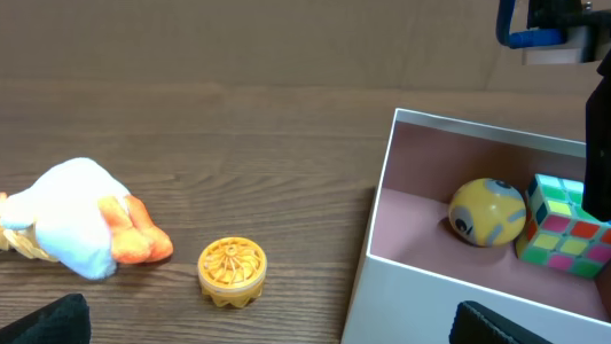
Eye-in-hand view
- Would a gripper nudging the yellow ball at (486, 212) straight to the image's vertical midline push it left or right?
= left
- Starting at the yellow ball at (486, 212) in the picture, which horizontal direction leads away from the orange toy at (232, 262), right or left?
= right
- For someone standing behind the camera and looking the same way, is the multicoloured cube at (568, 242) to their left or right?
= right
